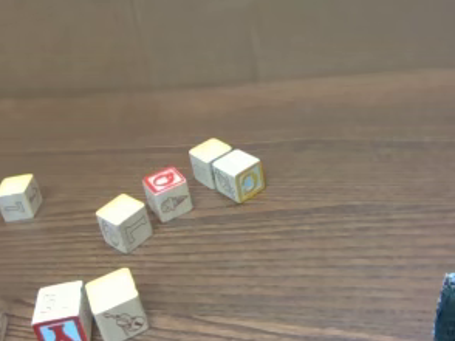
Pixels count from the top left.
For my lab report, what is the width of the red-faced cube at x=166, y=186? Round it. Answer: around 0.03 m
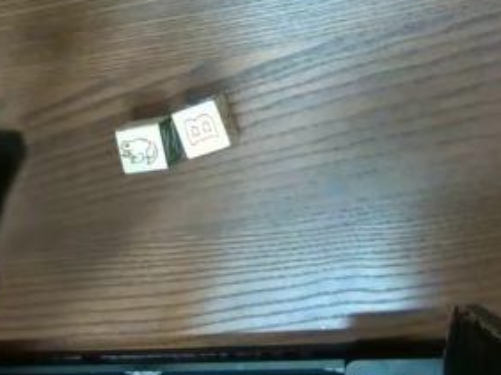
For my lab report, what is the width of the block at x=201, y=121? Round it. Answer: around 0.03 m
